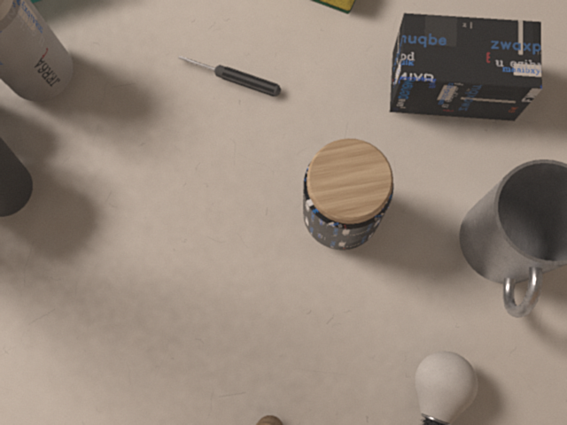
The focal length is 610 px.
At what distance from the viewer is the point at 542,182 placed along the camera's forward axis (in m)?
0.528

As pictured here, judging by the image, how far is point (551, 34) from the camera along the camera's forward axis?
2.081ft

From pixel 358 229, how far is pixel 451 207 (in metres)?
0.140

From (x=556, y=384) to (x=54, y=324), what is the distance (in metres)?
0.464

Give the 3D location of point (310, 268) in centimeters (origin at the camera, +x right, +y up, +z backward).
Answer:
(2.6, -5.4, -58.0)

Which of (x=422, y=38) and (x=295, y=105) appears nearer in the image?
(x=422, y=38)

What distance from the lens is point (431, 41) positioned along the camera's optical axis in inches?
21.83

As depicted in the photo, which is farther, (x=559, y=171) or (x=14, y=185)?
(x=14, y=185)

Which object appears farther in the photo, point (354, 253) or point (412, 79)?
point (354, 253)

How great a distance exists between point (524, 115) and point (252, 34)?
0.953 feet

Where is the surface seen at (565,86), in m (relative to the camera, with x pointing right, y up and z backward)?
(0.286, 0.128, -0.619)

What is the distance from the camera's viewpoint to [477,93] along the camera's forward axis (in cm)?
56.0

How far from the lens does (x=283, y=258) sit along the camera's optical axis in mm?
584

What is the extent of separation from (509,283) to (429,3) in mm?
308

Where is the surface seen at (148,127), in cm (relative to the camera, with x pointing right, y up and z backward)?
(-13.8, 8.6, -62.1)

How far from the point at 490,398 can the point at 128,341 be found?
0.334 m

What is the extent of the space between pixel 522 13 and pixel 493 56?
13.0 centimetres

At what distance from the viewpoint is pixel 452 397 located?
50.1cm

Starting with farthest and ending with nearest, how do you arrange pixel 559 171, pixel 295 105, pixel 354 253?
pixel 295 105, pixel 354 253, pixel 559 171

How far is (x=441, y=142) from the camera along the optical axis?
1.996 ft

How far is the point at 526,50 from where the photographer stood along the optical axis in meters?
0.550

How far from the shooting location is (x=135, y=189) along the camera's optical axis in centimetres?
60.5

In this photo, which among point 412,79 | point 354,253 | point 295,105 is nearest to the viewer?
point 412,79
